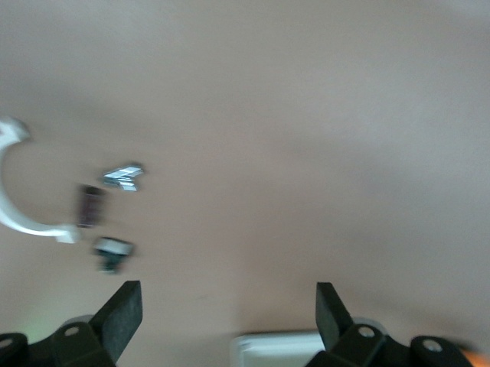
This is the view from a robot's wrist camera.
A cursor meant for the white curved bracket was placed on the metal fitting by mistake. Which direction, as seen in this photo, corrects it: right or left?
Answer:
left
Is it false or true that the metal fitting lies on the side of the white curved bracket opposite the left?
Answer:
true
